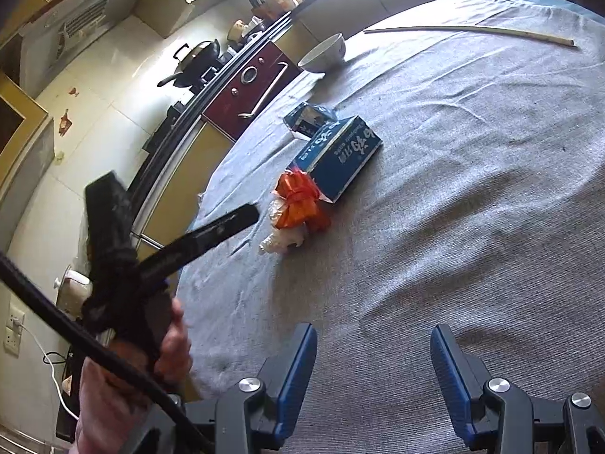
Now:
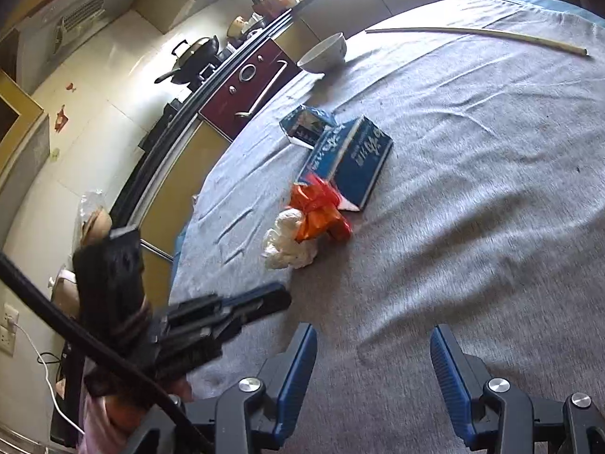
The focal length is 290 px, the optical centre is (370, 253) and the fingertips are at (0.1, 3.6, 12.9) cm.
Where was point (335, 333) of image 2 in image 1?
[338, 309]
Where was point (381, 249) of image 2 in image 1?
[381, 229]
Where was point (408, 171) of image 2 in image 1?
[406, 158]
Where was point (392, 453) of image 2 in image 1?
[394, 421]
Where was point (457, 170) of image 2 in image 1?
[451, 155]
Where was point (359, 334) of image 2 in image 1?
[361, 308]
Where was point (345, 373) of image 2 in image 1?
[348, 346]
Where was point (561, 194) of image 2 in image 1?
[548, 171]
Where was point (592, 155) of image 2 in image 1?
[577, 136]
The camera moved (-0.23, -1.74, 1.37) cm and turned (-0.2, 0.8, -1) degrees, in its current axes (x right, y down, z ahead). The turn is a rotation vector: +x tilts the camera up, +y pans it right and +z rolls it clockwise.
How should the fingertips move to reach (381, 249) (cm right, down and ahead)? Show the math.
Same point in image 1: (381, 229)
Lens distortion: small
With the camera's turn undone = (381, 229) rotated by (0.2, -0.8, 1) degrees = (377, 228)
Disparity in y = 228 - 249 = -21 px
Pixels from centre = 228 - 253 = -25 px
Depth = (focal length * move down - pixels from centre * move ahead) / disparity = (290 * (-1.74) - (-25) * 1.37) / (-21) = (-504.6 - (-34.25)) / (-21) = -470.35 / (-21) = 22.4 cm
Right of the camera = (x - centre x) * depth / focal length = (381 - 370) * 22.4 / 290 = 0.8 cm
Down from the camera = (y - centre y) * depth / focal length = (249 - 253) * 22.4 / 290 = -0.3 cm
From the fingertips = (right, down, depth) - fingertips = (0.8, -0.3, 22.4) - (0.1, 3.6, 12.9) = (0.7, -3.9, 9.5) cm
Between the fingers? no
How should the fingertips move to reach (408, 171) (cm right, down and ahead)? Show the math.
Same point in image 1: (406, 158)
Lens distortion: too large to triangulate
Depth ~ 24.9 cm
Right of the camera ~ 3.4 cm
Down from the camera ~ -7.3 cm
From the fingertips = (right, down, depth) - fingertips = (3.4, -7.3, 24.9) - (0.1, 3.6, 12.9) = (3.3, -10.9, 12.0) cm
Between the fingers? no
